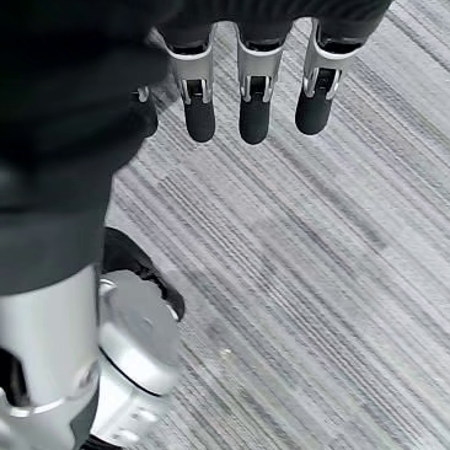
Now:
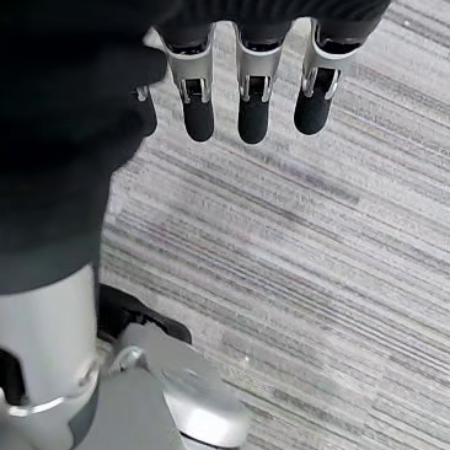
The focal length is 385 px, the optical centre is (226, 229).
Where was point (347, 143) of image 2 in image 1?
[393, 190]
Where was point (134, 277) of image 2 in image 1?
[154, 240]
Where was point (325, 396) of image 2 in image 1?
[288, 415]
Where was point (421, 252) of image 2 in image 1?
[429, 318]
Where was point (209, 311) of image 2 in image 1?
[209, 294]
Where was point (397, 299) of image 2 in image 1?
[390, 353]
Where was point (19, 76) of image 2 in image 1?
on the gripper
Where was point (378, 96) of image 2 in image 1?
[438, 158]
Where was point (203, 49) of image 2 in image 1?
on the gripper
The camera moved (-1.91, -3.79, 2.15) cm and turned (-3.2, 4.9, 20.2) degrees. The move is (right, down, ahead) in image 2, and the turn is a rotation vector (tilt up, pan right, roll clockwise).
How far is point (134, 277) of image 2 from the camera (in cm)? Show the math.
Same point in image 1: (154, 240)
Lens distortion: small
With the camera's turn undone = (154, 240) rotated by (3.2, -4.9, -20.2) degrees = (125, 249)
Disparity in y = 249 - 277 = -28 px
Pixels from centre = 249 - 229 = 20 px
Depth = (focal length · move down - pixels from centre · move ahead) / disparity = (385 · (-3.79) - 20 · 2.15) / (-28) = (-1459.15 - 43) / (-28) = -1502.15 / (-28) = 53.6 cm
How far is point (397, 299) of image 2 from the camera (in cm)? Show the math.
Same point in image 1: (390, 353)
Lens distortion: small
With the camera's turn undone = (390, 353) rotated by (3.2, -4.9, -20.2) degrees = (378, 271)
Disparity in y = 271 - 299 = -28 px
Pixels from centre = 271 - 229 = 42 px
Depth = (focal length · move down - pixels from centre · move ahead) / disparity = (385 · (-3.79) - 42 · 2.15) / (-28) = (-1459.15 - 90.3) / (-28) = -1549.45 / (-28) = 55.3 cm
